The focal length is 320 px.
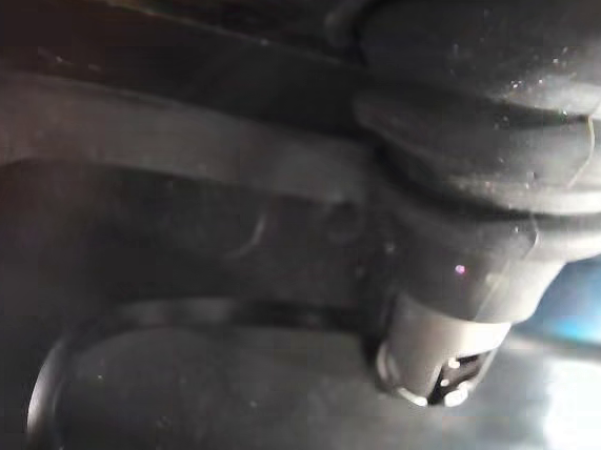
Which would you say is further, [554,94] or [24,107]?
[24,107]

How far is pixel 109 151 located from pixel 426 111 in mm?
102

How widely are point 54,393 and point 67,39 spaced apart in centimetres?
13.7

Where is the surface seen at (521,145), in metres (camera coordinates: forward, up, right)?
(0.061, 0.015, 0.043)

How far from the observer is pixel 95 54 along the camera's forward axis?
10.1 centimetres

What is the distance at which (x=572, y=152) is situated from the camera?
6.2 cm

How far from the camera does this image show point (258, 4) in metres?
0.119

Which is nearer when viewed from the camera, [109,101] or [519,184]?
[519,184]

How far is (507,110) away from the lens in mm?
62

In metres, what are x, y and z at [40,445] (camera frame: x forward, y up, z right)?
(0.128, -0.089, -0.104)

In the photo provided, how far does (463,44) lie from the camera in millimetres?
66

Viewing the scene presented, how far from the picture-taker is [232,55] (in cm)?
9.6

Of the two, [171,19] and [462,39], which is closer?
[462,39]

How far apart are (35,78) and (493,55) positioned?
133mm

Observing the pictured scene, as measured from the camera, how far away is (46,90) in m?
0.111

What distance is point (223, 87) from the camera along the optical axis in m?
0.099

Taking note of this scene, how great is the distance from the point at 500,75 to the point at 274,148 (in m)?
0.060

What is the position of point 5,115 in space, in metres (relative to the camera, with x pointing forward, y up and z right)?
(0.109, 0.035, -0.095)

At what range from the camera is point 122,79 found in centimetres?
10.4

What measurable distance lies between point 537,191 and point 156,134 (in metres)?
0.109
